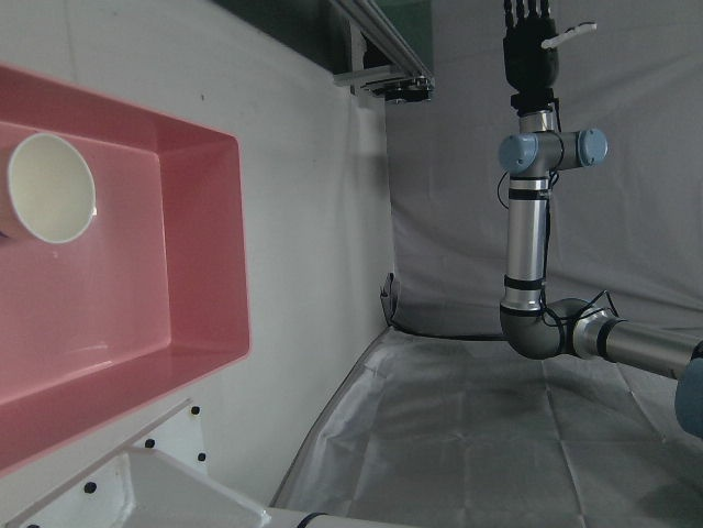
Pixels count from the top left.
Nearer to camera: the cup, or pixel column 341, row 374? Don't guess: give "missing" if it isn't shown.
The cup.

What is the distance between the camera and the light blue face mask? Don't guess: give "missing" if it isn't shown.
missing

